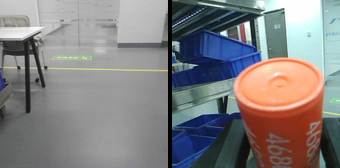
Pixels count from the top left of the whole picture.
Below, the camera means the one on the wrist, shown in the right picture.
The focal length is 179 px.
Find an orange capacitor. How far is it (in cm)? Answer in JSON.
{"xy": [281, 116], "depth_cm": 7.4}
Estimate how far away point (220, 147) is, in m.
0.087
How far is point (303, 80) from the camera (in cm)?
8.6
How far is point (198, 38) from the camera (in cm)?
117.2
